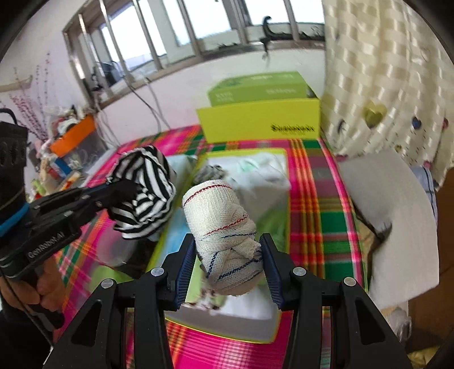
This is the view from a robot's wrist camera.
more distant: the yellow box at <292, 118> or the pink-green plaid cloth at <323, 236>:
the yellow box
estimated width of the cream cloth at <223, 230>:
40 millimeters
range to the cream cloth at <223, 230>:
102 millimeters
measured distance the cream cloth at <223, 230> to the pink-green plaid cloth at <323, 236>:
158 millimeters
